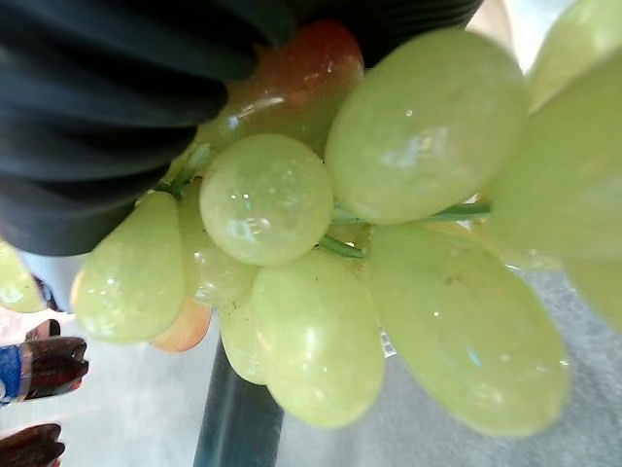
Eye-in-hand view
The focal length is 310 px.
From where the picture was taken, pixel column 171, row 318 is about 7.5 cm away.
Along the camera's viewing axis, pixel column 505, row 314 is 6.0 cm out.
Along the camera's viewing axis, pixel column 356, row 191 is 6.7 cm out.
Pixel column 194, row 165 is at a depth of 7.7 cm.
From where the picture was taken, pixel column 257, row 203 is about 6.3 cm away.
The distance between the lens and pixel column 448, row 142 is 5.6 cm.
